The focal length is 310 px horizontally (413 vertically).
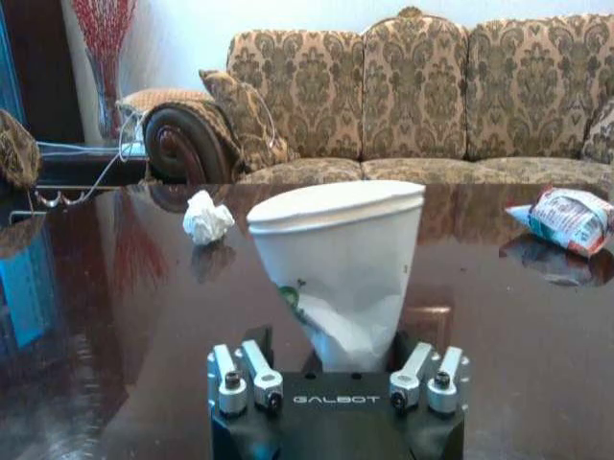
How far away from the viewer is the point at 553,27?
4.863ft

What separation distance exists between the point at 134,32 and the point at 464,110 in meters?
1.99

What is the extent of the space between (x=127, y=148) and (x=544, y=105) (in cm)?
191.0

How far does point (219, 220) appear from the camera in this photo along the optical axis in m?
0.38

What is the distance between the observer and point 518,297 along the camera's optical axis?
0.28 meters

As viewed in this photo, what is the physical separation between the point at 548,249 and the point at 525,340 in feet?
0.61

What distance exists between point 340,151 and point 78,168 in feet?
3.88

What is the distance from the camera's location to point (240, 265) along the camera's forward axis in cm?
33.3

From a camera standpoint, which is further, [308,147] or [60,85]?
[60,85]

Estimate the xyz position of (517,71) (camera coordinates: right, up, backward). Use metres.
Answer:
(1.000, 0.586, -1.495)

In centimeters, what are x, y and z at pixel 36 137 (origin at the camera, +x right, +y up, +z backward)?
(-161.6, 42.4, -183.2)

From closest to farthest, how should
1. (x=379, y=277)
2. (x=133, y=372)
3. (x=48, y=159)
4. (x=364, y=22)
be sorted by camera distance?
(x=379, y=277), (x=133, y=372), (x=48, y=159), (x=364, y=22)

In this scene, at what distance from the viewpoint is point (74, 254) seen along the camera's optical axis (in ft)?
1.23

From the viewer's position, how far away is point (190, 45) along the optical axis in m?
1.94

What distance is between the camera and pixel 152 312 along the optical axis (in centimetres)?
25.6

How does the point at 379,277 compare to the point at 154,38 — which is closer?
the point at 379,277

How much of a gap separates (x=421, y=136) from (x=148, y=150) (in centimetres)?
124.9

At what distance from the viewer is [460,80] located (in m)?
1.56

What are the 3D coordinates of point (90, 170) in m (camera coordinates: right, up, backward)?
(-0.929, 0.201, -1.311)

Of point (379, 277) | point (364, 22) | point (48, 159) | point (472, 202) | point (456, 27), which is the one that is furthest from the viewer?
point (364, 22)

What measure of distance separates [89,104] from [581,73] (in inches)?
112.64

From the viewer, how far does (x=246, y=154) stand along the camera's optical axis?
125.6 cm

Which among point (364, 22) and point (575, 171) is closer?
point (575, 171)
